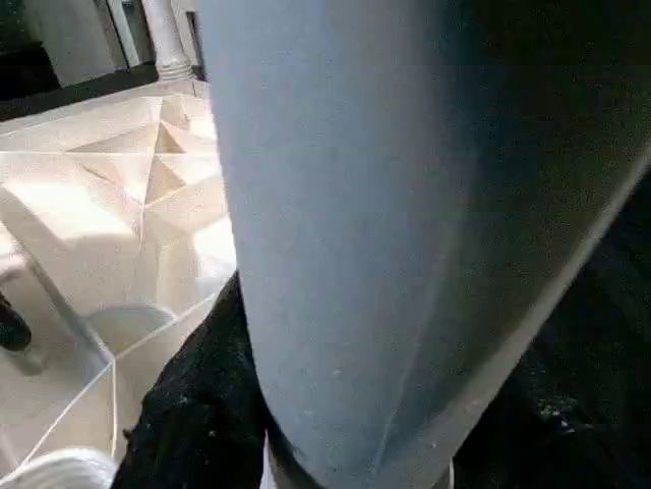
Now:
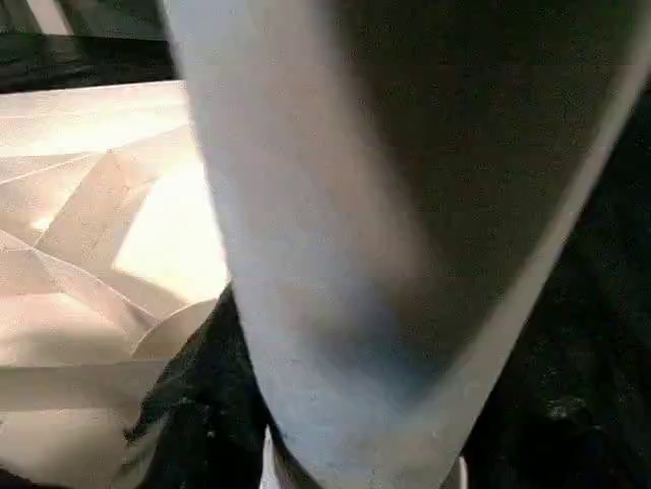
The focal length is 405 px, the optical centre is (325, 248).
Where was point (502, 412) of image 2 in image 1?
on the gripper
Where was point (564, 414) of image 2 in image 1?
on the gripper
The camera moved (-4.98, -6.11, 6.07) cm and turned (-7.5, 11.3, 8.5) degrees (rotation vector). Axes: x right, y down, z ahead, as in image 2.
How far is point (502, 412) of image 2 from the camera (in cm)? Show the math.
In image 1: it moves with the camera, so can't triangulate
Estimated depth ≈ 6.6 cm
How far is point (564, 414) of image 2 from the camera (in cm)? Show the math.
In image 1: it moves with the camera, so can't triangulate
Estimated depth ≈ 5.9 cm
